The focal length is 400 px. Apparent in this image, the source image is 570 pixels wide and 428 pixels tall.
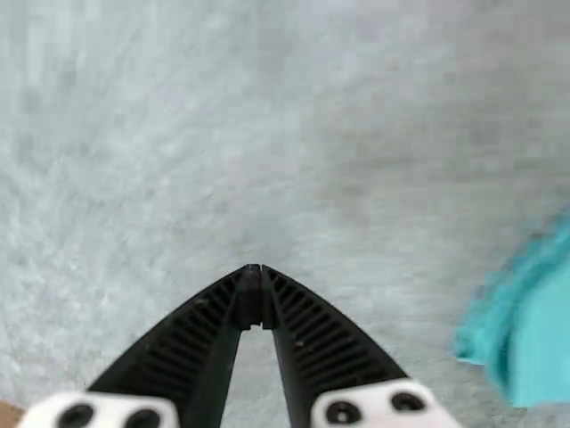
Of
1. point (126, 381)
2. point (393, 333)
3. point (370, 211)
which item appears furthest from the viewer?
point (393, 333)

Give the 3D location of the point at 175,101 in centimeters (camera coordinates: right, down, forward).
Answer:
(-4.1, -4.5, 16.4)

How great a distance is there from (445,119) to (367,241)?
66 mm

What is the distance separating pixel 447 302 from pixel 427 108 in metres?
0.11

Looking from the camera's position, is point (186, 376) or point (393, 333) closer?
point (186, 376)

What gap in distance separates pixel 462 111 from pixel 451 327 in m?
0.12

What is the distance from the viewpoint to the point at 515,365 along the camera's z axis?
0.774 ft

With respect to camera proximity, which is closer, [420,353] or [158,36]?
[158,36]

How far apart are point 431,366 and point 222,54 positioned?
0.21 meters

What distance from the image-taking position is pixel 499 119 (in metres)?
0.17

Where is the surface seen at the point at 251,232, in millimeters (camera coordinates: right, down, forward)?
(-12, 10, 194)

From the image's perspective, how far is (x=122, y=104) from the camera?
0.17 meters

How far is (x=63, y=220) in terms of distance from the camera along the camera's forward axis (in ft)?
0.63

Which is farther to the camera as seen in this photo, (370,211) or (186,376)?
(370,211)

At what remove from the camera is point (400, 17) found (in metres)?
0.15

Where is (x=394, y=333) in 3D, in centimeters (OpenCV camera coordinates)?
(6.7, 6.9, 22.8)

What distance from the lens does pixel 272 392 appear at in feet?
0.82

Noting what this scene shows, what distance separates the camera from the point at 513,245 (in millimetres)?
206

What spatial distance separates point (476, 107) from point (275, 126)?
0.08 meters

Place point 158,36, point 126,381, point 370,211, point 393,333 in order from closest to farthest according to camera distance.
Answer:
point 126,381, point 158,36, point 370,211, point 393,333

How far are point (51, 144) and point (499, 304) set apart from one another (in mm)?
236

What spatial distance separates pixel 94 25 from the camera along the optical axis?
151mm

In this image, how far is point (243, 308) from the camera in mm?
120
